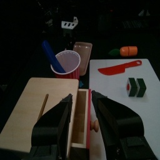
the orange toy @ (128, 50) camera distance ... 441 mm
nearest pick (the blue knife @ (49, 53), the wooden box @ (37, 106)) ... the wooden box
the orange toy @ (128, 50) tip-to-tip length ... 75 mm
